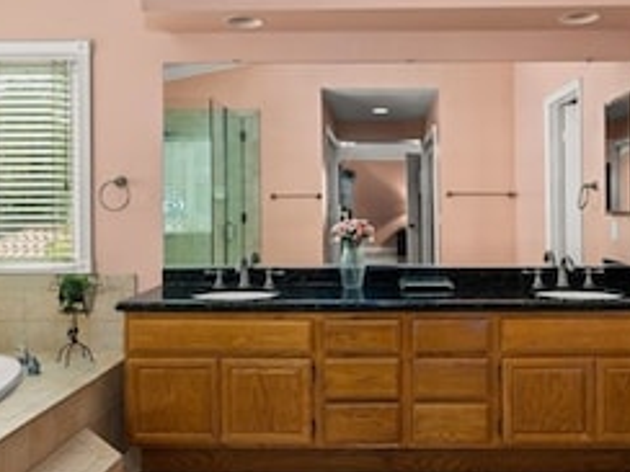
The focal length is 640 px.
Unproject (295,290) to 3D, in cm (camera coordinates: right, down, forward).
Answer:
(-8, 26, 329)

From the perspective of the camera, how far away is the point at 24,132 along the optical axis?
3.41m

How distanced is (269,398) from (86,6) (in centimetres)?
215

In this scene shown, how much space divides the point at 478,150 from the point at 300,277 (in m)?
1.11

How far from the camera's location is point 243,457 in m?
2.94

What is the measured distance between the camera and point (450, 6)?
8.90 feet

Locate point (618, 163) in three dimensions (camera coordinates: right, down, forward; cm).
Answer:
(150, -36, 301)

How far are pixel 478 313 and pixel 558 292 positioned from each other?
57cm

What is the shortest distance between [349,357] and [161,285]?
1130mm

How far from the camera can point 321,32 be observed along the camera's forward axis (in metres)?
3.15

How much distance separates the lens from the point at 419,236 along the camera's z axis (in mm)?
3233

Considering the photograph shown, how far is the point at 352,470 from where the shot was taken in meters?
2.89

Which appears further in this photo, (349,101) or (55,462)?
(349,101)

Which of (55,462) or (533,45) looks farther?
(533,45)

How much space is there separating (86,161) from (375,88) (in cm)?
151

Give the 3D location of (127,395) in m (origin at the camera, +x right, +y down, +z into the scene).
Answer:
(-0.78, 0.67, 2.88)

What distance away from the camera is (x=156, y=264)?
11.1 ft

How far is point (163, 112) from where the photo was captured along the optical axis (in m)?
3.32

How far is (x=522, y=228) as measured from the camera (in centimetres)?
318

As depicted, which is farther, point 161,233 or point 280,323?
point 161,233

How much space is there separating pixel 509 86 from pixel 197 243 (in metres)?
1.77
